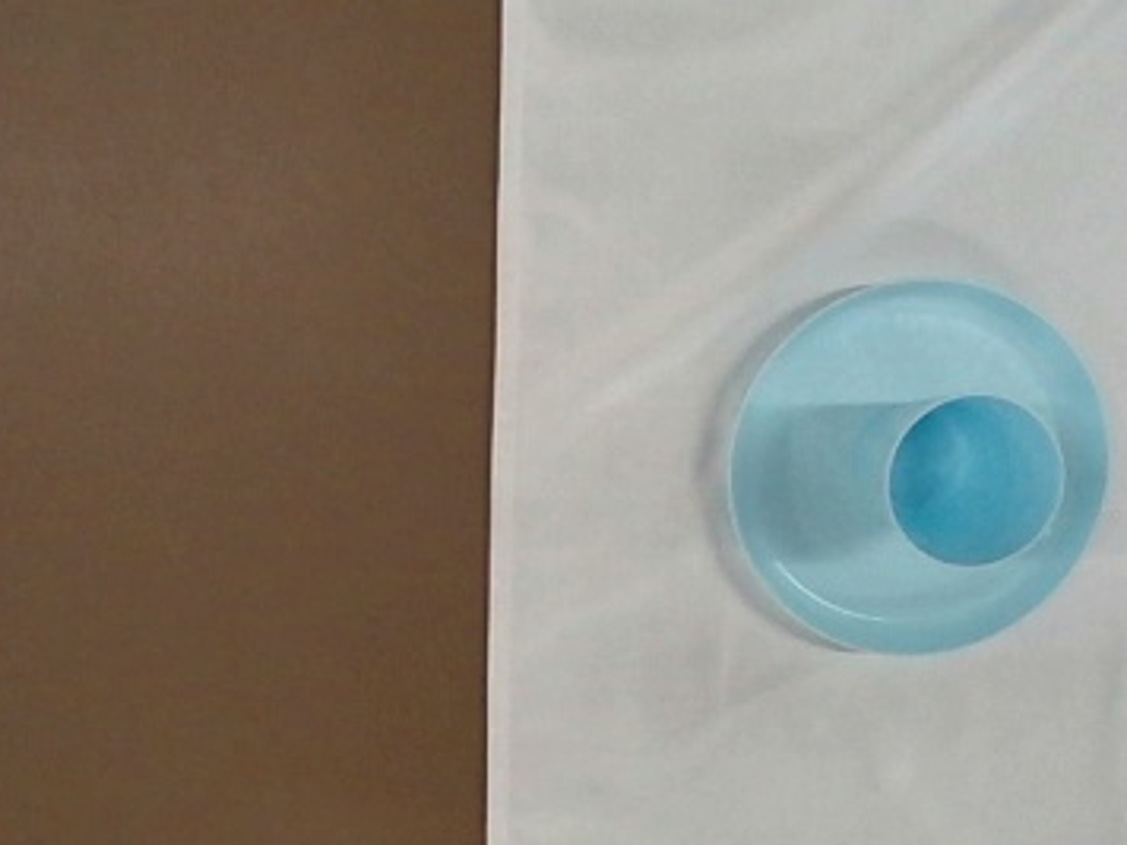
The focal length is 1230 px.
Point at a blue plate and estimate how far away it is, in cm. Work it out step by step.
Location: (894, 343)
Edge pixels: (729, 468), (1106, 468)
Apparent size = 1106 - 729 = 377 px
Real size: about 18.7 cm
Distance from the camera = focal length * real size / apparent size = 1230 * 18.7 / 377 = 61.0 cm
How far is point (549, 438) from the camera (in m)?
0.613
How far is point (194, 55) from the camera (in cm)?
58.6
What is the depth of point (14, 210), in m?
0.601
